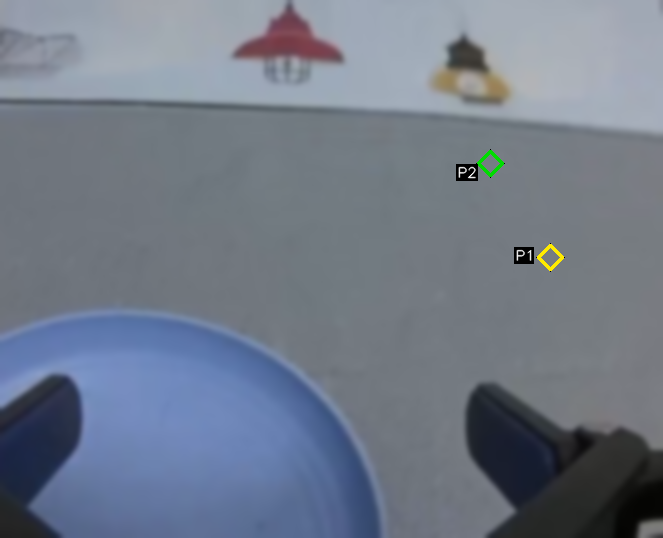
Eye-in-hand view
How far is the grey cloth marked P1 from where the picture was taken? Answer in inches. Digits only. 14.6
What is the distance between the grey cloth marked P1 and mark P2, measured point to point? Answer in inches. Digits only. 3.4
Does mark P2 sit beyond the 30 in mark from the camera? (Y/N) N
